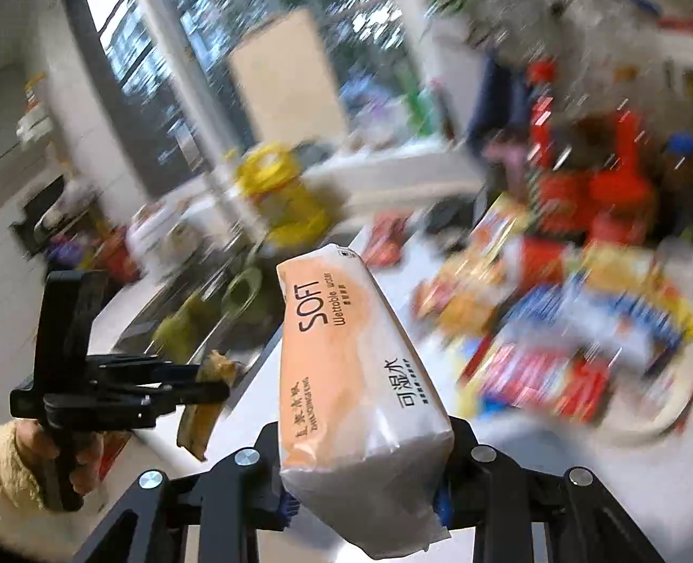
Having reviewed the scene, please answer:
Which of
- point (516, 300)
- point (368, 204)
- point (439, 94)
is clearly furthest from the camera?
point (368, 204)

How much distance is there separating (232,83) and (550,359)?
3.413ft

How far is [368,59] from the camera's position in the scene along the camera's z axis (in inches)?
28.50

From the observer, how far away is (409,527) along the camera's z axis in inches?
3.02

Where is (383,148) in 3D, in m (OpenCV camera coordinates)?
(0.071, -0.269, 0.623)

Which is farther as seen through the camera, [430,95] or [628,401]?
[430,95]

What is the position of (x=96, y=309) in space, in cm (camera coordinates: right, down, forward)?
(-18.9, 1.6, 19.4)

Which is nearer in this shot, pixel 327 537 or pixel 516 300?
pixel 327 537

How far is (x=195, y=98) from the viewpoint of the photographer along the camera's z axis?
0.805m

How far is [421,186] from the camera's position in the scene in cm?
60.7

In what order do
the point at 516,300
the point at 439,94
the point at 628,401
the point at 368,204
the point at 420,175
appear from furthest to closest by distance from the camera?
the point at 368,204 → the point at 420,175 → the point at 439,94 → the point at 516,300 → the point at 628,401

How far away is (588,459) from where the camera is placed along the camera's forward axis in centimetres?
18.6

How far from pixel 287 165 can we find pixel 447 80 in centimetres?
34.0

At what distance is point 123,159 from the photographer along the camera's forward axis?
3.761ft

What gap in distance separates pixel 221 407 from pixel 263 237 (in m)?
0.643

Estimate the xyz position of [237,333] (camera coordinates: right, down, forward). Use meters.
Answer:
(-0.270, 0.125, 0.775)

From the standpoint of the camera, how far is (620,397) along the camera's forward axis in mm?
208

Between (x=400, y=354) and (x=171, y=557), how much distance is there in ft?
0.258

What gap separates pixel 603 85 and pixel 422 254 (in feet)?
1.335

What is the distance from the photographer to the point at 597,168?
323 mm

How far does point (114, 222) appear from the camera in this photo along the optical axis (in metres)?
1.296

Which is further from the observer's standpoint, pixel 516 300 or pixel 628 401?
pixel 516 300

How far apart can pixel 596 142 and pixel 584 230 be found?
14.5 centimetres
